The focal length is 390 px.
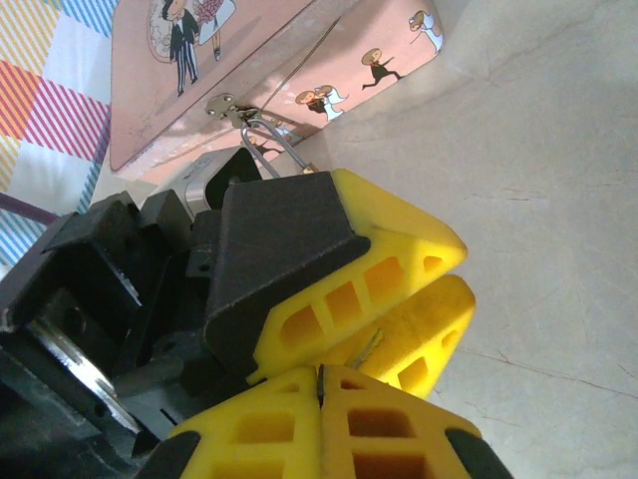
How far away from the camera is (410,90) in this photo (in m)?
0.25

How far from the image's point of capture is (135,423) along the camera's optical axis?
0.09m

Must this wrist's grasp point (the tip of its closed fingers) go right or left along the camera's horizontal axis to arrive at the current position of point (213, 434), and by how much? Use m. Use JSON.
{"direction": "left", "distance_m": 0.018}

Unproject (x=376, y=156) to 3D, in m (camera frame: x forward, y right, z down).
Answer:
(0.253, 0.040, -0.055)

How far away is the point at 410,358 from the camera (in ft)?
0.34

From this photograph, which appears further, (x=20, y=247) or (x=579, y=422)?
(x=20, y=247)

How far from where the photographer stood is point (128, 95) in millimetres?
301

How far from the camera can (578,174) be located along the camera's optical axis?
18.2cm

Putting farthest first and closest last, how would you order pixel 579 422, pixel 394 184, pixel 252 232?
pixel 394 184 > pixel 579 422 > pixel 252 232

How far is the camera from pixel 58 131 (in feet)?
1.78

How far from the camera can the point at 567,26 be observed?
7.68 inches

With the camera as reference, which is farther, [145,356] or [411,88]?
[411,88]

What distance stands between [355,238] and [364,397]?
31 mm

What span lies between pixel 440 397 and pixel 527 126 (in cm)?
14.7

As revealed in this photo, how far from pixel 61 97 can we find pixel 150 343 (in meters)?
0.59

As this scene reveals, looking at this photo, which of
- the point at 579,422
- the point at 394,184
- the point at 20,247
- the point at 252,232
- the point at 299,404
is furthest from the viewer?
the point at 20,247

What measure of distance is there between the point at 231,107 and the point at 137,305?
0.18 meters

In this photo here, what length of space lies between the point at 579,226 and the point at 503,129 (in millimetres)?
63

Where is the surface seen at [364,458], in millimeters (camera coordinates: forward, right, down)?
(58, 7, 32)

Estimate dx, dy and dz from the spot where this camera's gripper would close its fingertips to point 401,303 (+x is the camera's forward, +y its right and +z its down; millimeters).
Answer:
(9, 21, -19)

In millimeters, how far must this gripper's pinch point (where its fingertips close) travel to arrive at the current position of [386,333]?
22

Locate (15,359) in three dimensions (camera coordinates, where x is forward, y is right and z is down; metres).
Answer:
(0.066, -0.051, 0.020)

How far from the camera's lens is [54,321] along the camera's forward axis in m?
0.07

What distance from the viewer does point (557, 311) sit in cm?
17.8

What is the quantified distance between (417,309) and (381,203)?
0.099ft

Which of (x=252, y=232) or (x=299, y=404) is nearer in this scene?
(x=299, y=404)

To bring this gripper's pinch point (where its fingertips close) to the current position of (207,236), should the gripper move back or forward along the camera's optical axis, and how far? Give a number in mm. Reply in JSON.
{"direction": "forward", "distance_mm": 20}
